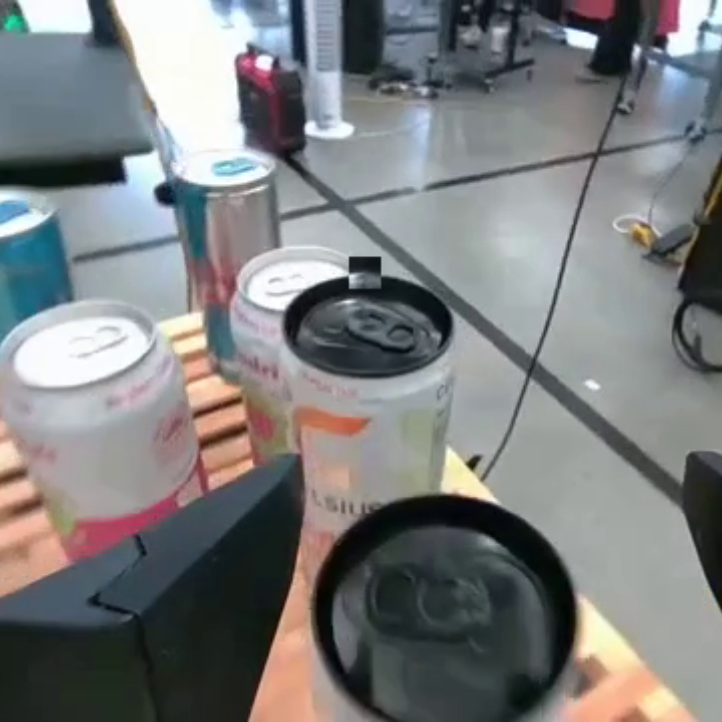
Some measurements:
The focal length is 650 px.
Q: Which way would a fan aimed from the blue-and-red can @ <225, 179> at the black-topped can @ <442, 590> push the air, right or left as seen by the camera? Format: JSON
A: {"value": "right"}
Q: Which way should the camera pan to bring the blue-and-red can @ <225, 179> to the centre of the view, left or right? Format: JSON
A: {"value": "left"}
